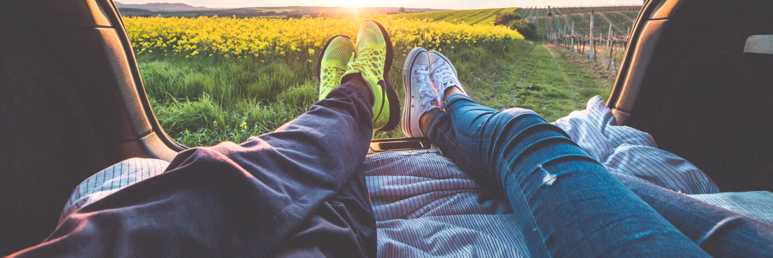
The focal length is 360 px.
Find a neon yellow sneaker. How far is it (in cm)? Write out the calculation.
Location: (377, 73)
Opposite edges: (366, 20), (388, 130)
Size in pixels = √((388 - 366)² + (130 - 20)²) = 112 px
Real size ≈ 28.9 cm
Depth = focal length × real size / size in pixels = 360 × 28.9 / 112 = 92.9 cm
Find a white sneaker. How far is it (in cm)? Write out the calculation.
Location: (417, 91)
Opposite edges: (414, 136), (419, 47)
Size in pixels = √((419 - 414)² + (136 - 47)²) = 89 px
Real size ≈ 23.2 cm
Depth = focal length × real size / size in pixels = 360 × 23.2 / 89 = 93.8 cm
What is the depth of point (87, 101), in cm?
58.7
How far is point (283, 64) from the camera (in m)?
0.98
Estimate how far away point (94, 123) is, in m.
0.60
